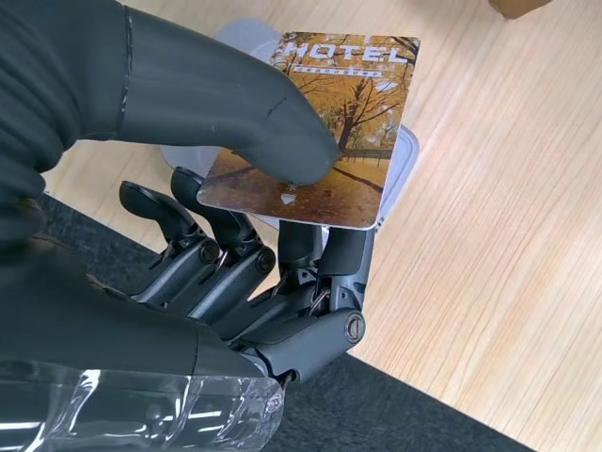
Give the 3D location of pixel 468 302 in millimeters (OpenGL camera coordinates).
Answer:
(119, -54, -279)

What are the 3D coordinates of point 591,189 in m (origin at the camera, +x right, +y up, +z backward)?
(0.222, 0.028, -0.295)

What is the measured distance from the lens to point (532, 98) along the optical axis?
0.276 meters

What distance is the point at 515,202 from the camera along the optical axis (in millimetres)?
280

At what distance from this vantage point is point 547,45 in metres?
0.275

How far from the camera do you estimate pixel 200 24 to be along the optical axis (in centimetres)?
22.7

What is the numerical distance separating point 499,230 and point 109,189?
250mm

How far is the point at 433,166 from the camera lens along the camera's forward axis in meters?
0.263

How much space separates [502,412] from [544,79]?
0.246m

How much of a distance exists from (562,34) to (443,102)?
108mm

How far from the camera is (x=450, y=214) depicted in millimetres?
269

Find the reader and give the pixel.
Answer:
(401, 160)

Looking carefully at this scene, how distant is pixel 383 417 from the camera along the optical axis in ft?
3.668

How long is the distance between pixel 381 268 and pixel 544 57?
18.9 centimetres

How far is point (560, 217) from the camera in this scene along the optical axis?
290 mm
